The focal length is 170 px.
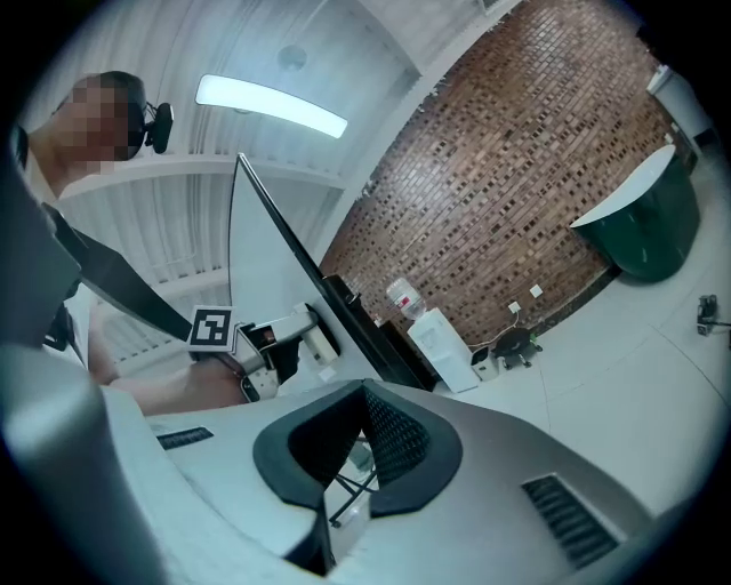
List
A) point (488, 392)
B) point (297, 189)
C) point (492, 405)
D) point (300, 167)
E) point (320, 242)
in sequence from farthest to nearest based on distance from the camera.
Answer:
point (320, 242) > point (297, 189) > point (300, 167) > point (488, 392) > point (492, 405)

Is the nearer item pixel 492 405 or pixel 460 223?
pixel 492 405

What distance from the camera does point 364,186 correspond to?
80.98 inches

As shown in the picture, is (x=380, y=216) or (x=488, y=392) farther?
(x=380, y=216)

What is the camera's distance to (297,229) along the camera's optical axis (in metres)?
2.626

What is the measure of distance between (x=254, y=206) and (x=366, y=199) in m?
1.985

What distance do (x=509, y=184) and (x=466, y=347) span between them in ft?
5.426

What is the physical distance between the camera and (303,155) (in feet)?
5.396

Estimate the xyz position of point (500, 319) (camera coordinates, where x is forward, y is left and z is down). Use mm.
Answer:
(1469, -1405, 302)

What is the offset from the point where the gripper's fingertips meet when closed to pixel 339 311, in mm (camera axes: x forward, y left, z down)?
(154, 28, -20)

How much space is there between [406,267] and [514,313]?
50.26 inches

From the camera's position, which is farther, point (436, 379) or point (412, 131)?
point (436, 379)

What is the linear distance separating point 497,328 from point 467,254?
32.98 inches

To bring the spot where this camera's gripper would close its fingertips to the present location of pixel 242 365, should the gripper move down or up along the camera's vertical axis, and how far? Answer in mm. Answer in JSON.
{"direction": "down", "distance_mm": 50}

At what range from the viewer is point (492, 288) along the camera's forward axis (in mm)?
1464

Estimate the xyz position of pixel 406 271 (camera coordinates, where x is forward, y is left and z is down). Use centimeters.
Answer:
(203.4, -52.1, -22.2)

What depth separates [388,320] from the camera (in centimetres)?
239.3

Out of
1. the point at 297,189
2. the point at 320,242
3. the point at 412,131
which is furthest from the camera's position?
the point at 320,242

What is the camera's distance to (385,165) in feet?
5.899

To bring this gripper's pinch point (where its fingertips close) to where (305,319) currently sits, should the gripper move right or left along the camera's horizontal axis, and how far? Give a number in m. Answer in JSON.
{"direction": "left", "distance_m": 0.088}

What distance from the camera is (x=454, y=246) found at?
1611 millimetres

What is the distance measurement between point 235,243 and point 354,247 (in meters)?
1.940

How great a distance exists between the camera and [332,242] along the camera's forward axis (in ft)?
8.859

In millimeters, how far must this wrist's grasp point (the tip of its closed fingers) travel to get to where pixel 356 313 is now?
153

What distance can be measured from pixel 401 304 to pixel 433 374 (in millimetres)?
1203

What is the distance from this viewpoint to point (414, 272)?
1974 mm

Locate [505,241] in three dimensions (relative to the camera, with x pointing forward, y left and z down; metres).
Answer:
(1.289, -1.310, -0.442)
